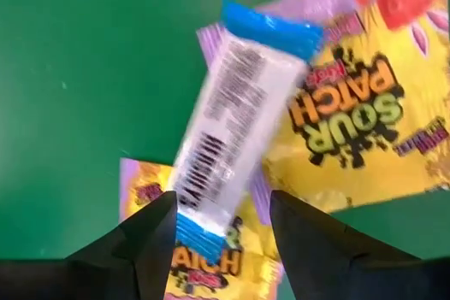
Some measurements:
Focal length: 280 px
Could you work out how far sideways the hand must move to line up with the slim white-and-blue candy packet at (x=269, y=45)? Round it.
Right by 1 centimeter.

